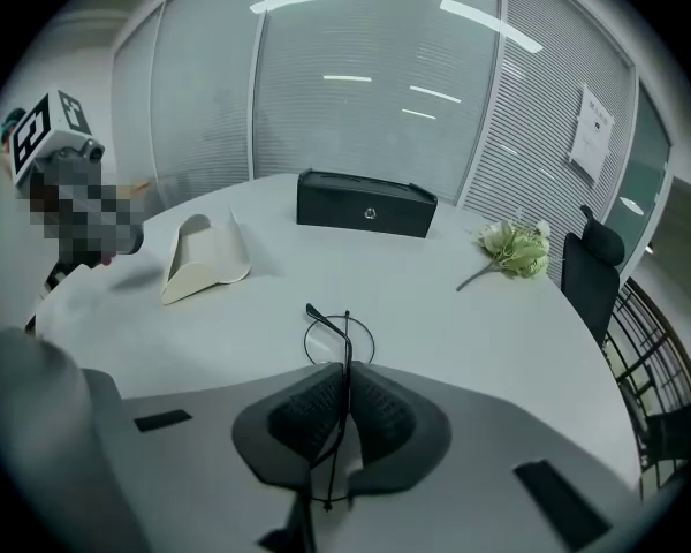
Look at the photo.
How far off is the point at x=379, y=318 from whoever took this picture, in cm? Write numbers in words.
Answer: sixteen centimetres
Depth estimate for the point at x=363, y=322, please. Report lengths in cm. Write numbers in words.
Answer: fifteen centimetres
depth from camera for the point at x=471, y=146
Report lengths in cm. Write numbers in words.
Answer: fifty-nine centimetres
Which is farther away in this picture, the point at x=213, y=149 or the point at x=213, y=303?
Answer: the point at x=213, y=149
Which is nearer to the camera, would you say: the point at x=189, y=304 or the point at x=404, y=235?
Answer: the point at x=189, y=304
